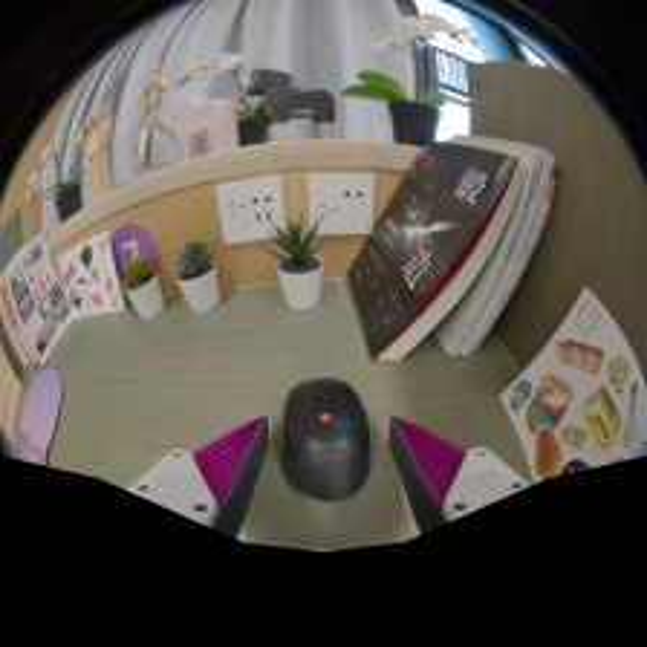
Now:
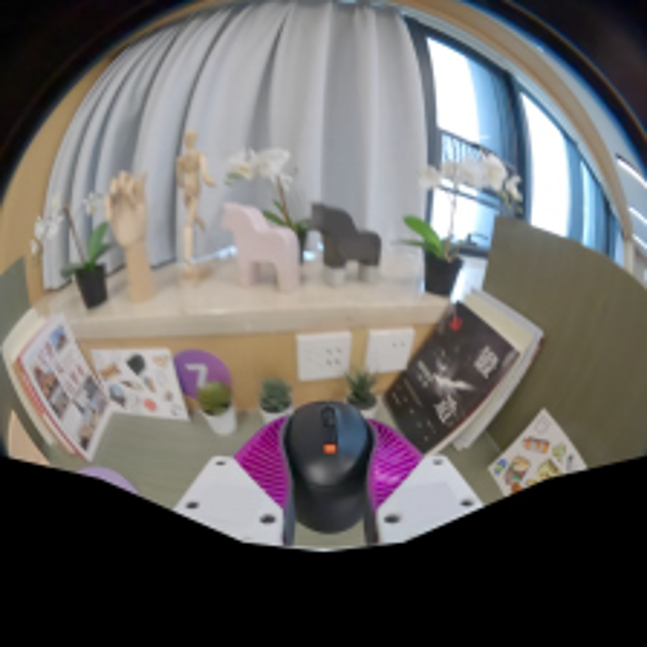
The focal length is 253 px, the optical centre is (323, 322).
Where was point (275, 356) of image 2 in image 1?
[198, 216]
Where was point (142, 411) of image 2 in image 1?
[93, 309]
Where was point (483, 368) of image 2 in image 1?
[467, 194]
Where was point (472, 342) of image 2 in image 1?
[449, 171]
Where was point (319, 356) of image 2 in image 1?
[244, 209]
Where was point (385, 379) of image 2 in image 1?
[343, 249]
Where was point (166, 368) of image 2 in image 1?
[105, 252]
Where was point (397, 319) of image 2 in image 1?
[345, 159]
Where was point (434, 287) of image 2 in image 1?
[405, 137]
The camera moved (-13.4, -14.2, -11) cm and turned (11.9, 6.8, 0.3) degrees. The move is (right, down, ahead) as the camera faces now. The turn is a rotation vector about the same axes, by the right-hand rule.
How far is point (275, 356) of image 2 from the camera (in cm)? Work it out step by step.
In image 1: (198, 216)
Lens distortion: too large to triangulate
Depth by eye ≈ 41.3 cm
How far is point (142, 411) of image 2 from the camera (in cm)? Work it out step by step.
In image 1: (93, 309)
Lens distortion: too large to triangulate
Depth by eye ≈ 39.4 cm
